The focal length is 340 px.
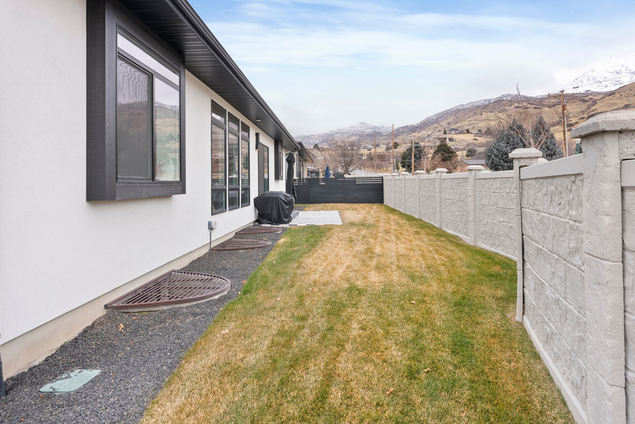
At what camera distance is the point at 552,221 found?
2.61 m

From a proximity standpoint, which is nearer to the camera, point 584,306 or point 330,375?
point 584,306

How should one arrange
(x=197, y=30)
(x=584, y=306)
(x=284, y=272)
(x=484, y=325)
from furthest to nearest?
(x=284, y=272) → (x=197, y=30) → (x=484, y=325) → (x=584, y=306)

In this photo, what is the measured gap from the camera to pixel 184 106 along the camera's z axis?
17.6ft

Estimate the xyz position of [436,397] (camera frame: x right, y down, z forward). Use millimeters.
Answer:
(821, 1279, 2421)

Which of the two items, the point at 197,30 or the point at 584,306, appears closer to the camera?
the point at 584,306

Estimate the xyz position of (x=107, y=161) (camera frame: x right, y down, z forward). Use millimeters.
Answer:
(-2120, -509, 3406)

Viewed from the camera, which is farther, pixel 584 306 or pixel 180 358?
pixel 180 358

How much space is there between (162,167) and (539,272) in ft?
15.1

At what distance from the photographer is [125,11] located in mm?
3758

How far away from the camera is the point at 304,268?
592 cm

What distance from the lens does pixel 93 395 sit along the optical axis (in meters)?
2.38

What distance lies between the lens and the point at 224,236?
26.7 ft

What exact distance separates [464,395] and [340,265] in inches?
147

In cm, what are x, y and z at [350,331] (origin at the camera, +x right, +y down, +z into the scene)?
(33, 120, 351)

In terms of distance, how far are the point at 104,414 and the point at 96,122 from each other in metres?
2.64

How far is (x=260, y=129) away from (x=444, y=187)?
6625mm

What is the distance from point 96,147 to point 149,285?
2045 mm

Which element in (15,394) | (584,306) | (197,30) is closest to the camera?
(584,306)

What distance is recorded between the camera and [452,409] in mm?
2301

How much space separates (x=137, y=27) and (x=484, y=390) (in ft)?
16.6

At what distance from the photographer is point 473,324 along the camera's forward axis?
11.9ft

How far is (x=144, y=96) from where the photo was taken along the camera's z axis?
167 inches
